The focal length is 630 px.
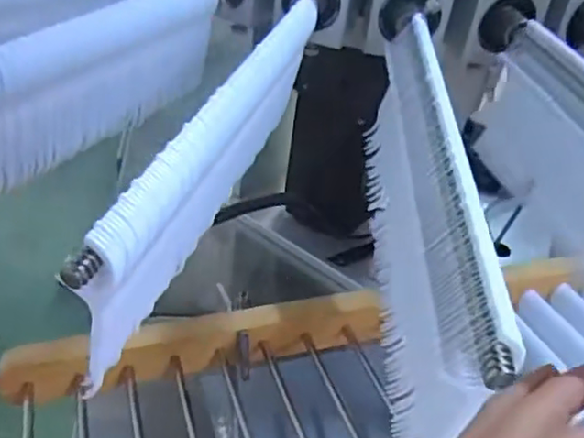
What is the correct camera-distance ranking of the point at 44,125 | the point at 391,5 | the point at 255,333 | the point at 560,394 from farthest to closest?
the point at 255,333 > the point at 391,5 > the point at 44,125 > the point at 560,394

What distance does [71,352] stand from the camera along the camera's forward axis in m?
0.358

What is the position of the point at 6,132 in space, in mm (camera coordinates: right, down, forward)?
(-121, -37, 258)

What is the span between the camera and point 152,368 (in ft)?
1.221

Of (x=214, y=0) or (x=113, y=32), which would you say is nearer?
(x=113, y=32)

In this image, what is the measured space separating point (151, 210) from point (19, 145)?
0.396 feet

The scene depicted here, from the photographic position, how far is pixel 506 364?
15.5cm

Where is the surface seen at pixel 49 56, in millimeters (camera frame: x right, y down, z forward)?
(-102, -68, 256)

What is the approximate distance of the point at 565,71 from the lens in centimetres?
28.9

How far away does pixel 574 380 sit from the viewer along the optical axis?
227mm

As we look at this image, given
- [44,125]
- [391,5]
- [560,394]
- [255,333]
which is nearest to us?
[560,394]

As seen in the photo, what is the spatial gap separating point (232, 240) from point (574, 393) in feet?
1.699

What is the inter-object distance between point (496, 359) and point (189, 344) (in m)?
0.252

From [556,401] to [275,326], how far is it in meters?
0.199

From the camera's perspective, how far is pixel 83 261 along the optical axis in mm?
161

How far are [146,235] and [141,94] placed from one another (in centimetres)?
16.9

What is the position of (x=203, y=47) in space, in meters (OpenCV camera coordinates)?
(-0.050, -0.097, 0.349)

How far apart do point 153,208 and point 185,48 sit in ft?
0.590

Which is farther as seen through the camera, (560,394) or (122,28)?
(122,28)

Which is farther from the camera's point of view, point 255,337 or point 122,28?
point 255,337

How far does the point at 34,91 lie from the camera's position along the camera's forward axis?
10.12 inches

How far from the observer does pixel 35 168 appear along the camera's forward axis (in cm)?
28.9

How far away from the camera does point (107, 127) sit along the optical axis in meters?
0.319
